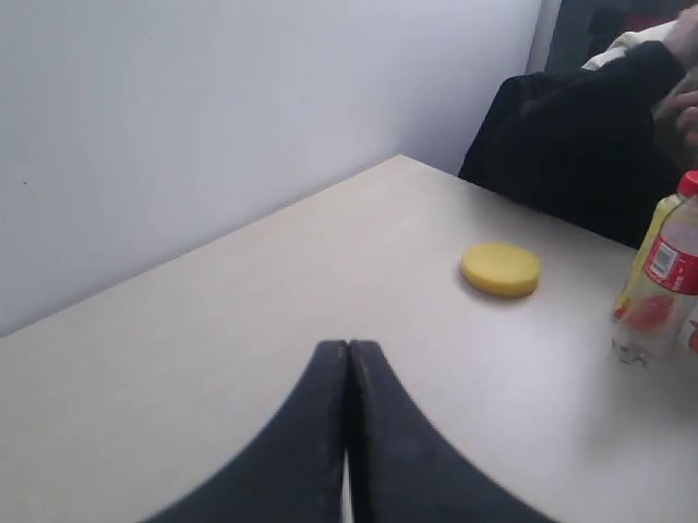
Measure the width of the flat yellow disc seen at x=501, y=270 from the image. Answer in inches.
4.0 inches
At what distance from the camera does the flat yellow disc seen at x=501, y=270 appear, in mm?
693 millimeters
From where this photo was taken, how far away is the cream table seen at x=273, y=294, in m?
0.672 meters
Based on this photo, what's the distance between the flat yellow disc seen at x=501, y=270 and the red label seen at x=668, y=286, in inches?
8.0 inches
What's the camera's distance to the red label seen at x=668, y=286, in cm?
52.1 centimeters
